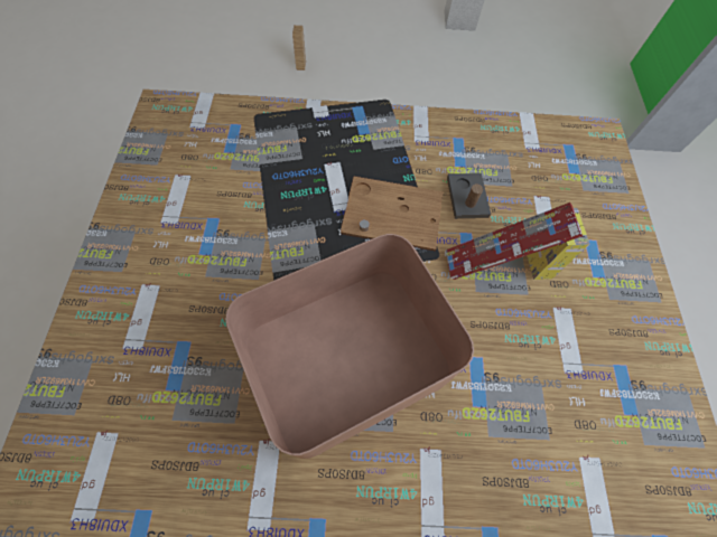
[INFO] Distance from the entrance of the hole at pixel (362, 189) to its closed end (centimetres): 0.6
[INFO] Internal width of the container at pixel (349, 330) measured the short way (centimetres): 22.4
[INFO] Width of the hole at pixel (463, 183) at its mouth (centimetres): 2.8
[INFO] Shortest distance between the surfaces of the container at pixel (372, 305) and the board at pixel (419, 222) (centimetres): 6.4
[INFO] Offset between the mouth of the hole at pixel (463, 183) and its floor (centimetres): 0.7
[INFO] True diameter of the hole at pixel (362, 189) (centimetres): 3.3
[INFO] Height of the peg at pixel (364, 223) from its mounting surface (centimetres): 1.4
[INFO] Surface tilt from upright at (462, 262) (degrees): 49
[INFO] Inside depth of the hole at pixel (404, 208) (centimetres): 0.6
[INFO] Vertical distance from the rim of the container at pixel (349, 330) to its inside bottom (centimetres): 13.6
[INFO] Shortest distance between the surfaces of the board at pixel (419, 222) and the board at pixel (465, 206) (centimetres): 1.6
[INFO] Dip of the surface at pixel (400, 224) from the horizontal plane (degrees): 0
